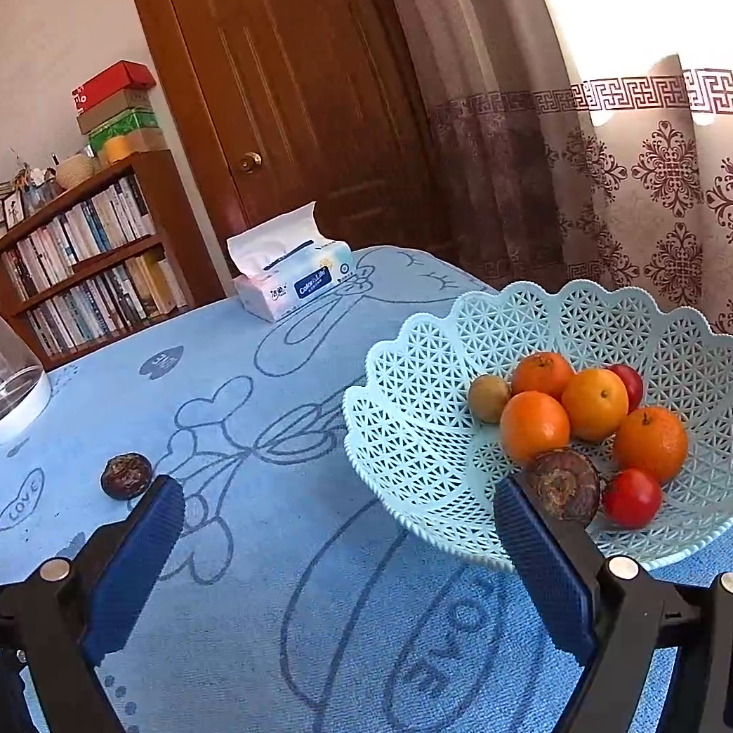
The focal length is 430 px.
[request] To put the dark brown fruit located at (x=559, y=481) on the opposite side of the dark round fruit located at (x=127, y=475) in the camera's view, should it be moved right or left?
Options: right | left
[reply] left
[request] Using clock directions with 12 straight ahead, is the small red fruit located at (x=630, y=500) nearer 3 o'clock or 9 o'clock for someone behind the camera facing the same way?
Options: 9 o'clock | 3 o'clock
[reply] 3 o'clock
[request] Someone facing the camera is told to glance toward the dark brown fruit located at (x=559, y=481). With 12 o'clock straight ahead, should they glance nearer 9 o'clock or 3 o'clock?
Options: 3 o'clock | 9 o'clock
[reply] 9 o'clock
